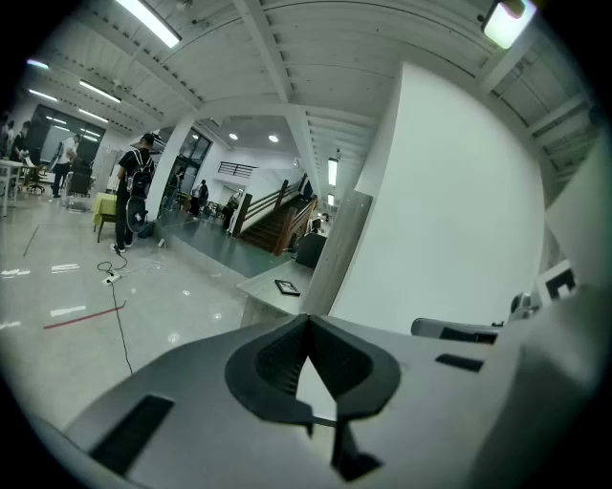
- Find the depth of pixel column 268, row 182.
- roughly 4.31 m
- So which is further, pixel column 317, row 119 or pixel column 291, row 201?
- pixel column 291, row 201
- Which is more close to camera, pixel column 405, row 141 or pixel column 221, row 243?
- pixel column 405, row 141
